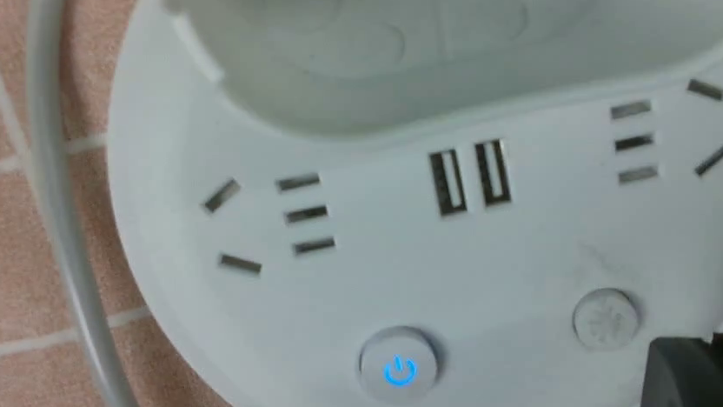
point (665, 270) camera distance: 155 millimetres
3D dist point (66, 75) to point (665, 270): 130 millimetres
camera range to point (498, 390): 161 millimetres
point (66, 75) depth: 170 millimetres
